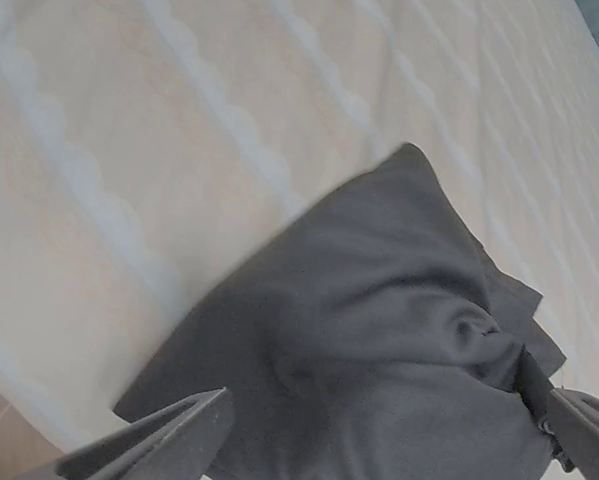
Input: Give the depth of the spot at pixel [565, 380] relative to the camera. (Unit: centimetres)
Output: 29.9 cm.
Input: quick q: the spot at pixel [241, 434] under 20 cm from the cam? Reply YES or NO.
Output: YES.
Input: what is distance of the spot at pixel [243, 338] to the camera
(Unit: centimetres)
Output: 14.4 cm.
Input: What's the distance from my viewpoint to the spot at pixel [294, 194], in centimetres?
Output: 18.4 cm.
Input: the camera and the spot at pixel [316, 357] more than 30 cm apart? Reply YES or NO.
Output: NO.
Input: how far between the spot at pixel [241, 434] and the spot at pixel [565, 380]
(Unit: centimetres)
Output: 37.7 cm.
